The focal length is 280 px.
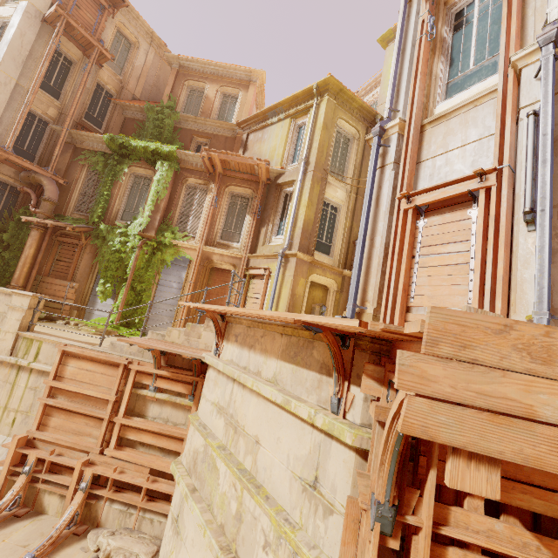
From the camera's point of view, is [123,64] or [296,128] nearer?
[296,128]

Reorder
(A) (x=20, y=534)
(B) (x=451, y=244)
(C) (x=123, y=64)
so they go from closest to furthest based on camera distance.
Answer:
(B) (x=451, y=244) < (A) (x=20, y=534) < (C) (x=123, y=64)

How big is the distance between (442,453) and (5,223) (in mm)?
18237

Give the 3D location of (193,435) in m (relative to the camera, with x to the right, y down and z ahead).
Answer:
(-1.68, 3.10, 5.52)

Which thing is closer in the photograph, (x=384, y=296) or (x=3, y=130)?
(x=384, y=296)

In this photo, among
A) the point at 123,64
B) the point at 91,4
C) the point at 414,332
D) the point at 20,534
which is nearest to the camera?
the point at 414,332

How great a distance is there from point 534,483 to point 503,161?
13.4ft

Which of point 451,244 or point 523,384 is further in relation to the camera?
point 451,244

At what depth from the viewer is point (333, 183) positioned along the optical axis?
13281mm

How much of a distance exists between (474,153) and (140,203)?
14323 mm

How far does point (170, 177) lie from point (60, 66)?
29.4 feet

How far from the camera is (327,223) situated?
13.2 meters

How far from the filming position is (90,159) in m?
14.3

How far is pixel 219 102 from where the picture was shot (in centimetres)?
1792

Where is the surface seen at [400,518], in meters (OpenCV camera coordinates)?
(1.00, 1.97, 2.30)

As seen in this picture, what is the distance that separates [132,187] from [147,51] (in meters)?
11.0

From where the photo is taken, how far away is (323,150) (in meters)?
12.6

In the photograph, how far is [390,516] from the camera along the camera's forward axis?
88.4 inches

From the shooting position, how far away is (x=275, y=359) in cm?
418

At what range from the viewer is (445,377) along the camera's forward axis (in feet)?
4.17

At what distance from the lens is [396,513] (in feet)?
7.55

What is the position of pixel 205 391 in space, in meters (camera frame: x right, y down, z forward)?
(-1.53, 2.35, 5.80)

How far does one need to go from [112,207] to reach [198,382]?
37.2 ft
